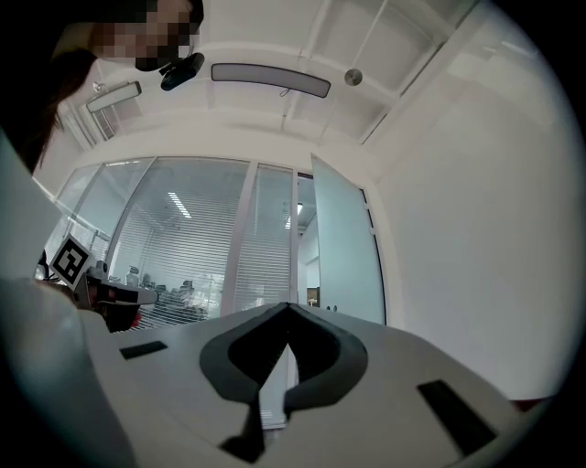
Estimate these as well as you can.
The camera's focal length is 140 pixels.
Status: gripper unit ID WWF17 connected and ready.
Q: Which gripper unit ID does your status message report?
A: WWF17
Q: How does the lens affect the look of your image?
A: The wide-angle lens bends straight lines and leaves the corners dark.
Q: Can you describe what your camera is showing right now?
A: A wide-angle view past a pale gripper with dark jaws shows a white-walled room with glass partitions, blinds, an open door, and a person with a blurred-out face at the upper left.
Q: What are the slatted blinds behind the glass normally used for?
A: They are used to block light and give privacy.
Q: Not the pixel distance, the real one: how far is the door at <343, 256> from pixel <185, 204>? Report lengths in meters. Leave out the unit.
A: 1.316
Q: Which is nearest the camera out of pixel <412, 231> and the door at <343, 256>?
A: door at <343, 256>
